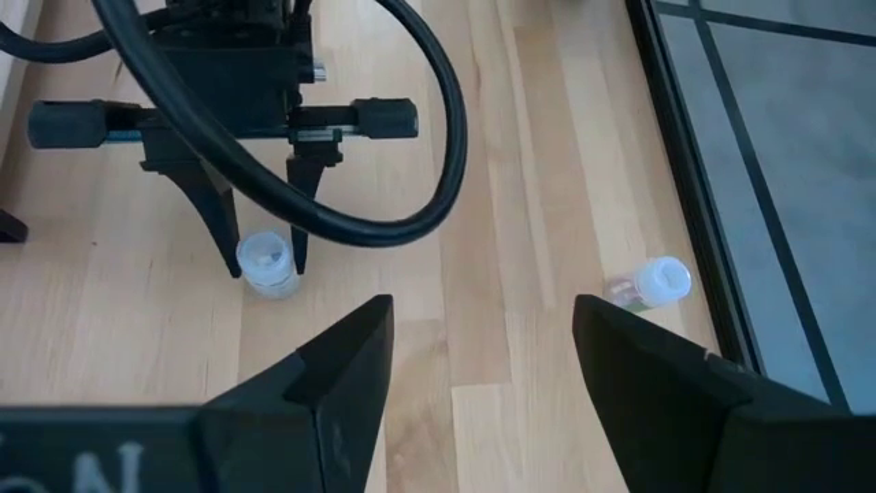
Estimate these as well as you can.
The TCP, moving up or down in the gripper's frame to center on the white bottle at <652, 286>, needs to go 8.7 centimeters down.
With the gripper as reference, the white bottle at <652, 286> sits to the right.
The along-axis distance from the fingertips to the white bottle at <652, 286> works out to 19.6 centimeters.
